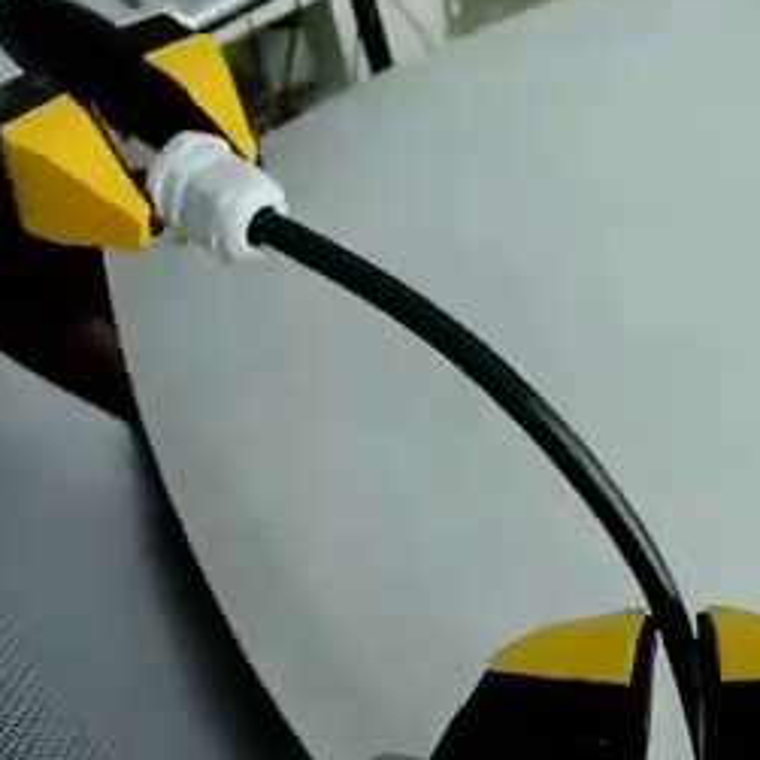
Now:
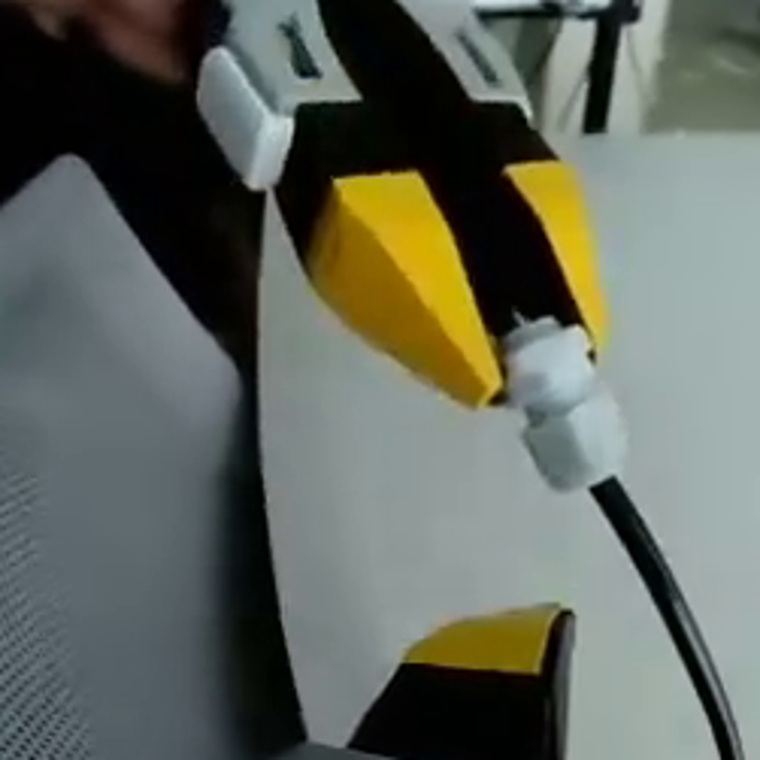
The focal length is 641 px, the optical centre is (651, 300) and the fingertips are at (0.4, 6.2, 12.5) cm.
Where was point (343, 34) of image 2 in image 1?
[11, 39]
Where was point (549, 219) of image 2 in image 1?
[186, 78]
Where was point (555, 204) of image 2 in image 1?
[192, 65]
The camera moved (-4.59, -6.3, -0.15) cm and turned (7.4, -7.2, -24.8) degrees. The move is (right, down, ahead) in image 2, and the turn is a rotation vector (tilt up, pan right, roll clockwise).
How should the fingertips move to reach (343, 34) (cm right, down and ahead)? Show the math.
Same point in image 1: (11, 39)
Lens distortion: too large to triangulate
Depth by eye ≈ 14.3 cm
Right of the camera ≈ -8.0 cm
Down from the camera ≈ -6.9 cm
From the fingertips = (right, down, depth) - fingertips = (-8.0, -6.9, 14.3) - (0.4, 6.2, 12.5) = (-8.4, -13.1, 1.8) cm
If I closed now, would that point be between the fingertips? no
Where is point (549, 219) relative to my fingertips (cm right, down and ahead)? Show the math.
Same point in image 1: (186, 78)
Lens distortion: too large to triangulate
Depth by eye ≈ 13.5 cm
Right of the camera = (x - centre x) × depth / focal length = (549 - 651) × 13.5 / 641 = -2.1 cm
Down from the camera = (y - centre y) × depth / focal length = (219 - 300) × 13.5 / 641 = -1.7 cm
From the fingertips = (right, down, depth) - fingertips = (-2.1, -1.7, 13.5) - (0.4, 6.2, 12.5) = (-2.5, -7.9, 1.0) cm
If I closed now, would that point be between the fingertips? no
